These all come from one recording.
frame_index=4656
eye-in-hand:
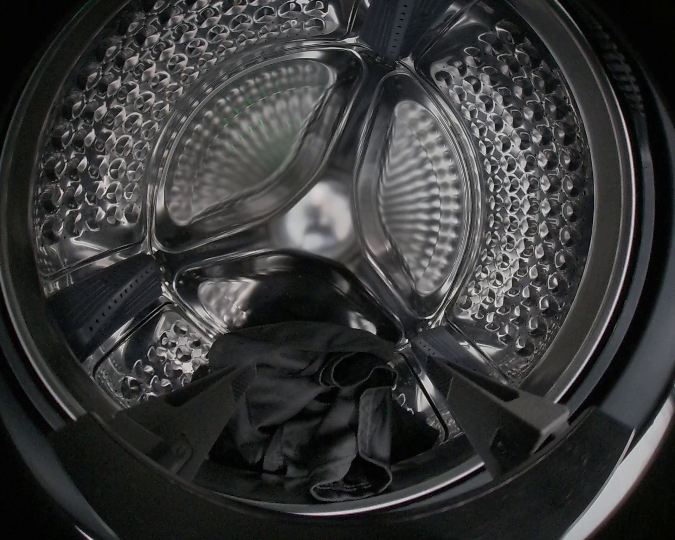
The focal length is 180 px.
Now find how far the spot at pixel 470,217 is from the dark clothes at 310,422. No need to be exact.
It's about 33 cm.
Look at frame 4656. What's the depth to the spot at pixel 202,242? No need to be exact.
Close to 21 cm.
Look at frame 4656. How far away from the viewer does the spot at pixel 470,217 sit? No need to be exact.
Its depth is about 24 cm.
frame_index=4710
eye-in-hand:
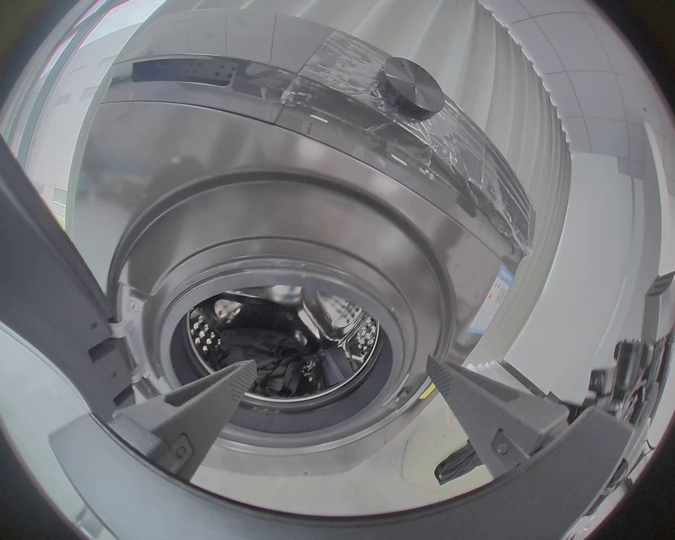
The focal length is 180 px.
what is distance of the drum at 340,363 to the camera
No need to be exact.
46 cm from the camera.
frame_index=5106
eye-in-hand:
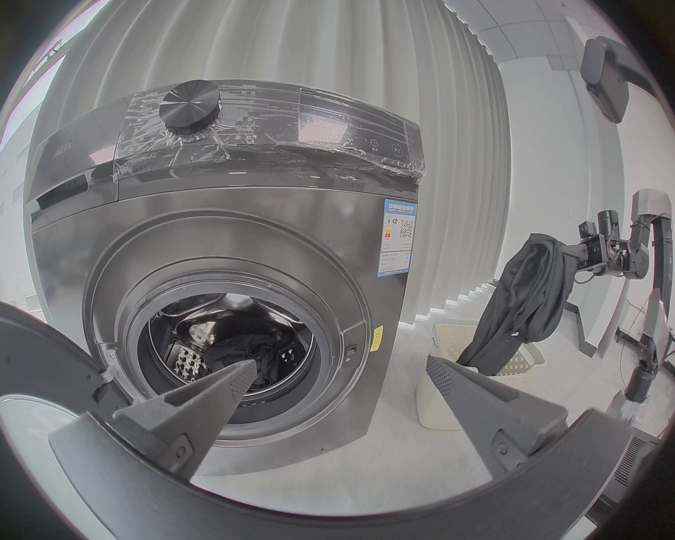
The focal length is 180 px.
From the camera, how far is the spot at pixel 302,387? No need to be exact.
Around 32 cm.
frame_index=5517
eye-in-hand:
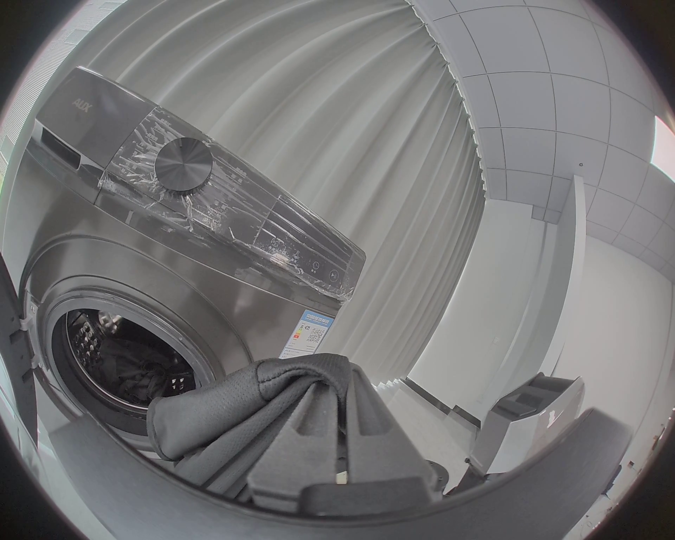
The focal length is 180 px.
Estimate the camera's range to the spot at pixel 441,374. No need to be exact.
About 189 cm from the camera.
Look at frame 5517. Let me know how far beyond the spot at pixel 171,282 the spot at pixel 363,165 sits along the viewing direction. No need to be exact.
The spot at pixel 363,165 is 63 cm farther back.
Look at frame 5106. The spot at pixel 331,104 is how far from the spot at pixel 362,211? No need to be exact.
~13 cm
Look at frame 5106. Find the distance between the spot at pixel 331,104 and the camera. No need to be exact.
That's 16 cm.
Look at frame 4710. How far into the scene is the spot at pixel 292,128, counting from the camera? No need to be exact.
About 11 cm.
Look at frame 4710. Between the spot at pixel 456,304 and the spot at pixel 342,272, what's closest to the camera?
That's the spot at pixel 342,272.
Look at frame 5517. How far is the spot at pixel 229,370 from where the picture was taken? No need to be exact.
Maybe 24 cm.
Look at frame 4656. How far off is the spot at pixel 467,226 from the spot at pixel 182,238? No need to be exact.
Best guess: 42 cm.
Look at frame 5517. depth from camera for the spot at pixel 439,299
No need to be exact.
Looks like 183 cm.
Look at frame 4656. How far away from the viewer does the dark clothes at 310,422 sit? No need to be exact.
Maybe 13 cm.
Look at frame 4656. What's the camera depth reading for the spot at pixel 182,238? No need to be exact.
The spot at pixel 182,238 sits about 20 cm away.
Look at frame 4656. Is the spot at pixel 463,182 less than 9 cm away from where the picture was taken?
Nope.
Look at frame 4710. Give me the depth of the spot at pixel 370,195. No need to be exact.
That's 14 cm.
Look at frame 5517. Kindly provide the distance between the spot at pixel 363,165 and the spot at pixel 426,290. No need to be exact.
My estimate is 122 cm.
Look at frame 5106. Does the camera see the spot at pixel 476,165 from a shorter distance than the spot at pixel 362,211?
Nope.
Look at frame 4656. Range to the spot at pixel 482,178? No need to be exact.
Approximately 20 cm.
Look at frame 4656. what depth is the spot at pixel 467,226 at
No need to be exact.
24 cm.
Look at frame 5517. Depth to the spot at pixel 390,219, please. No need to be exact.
Roughly 94 cm from the viewpoint.
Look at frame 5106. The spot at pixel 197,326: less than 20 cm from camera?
Nope.
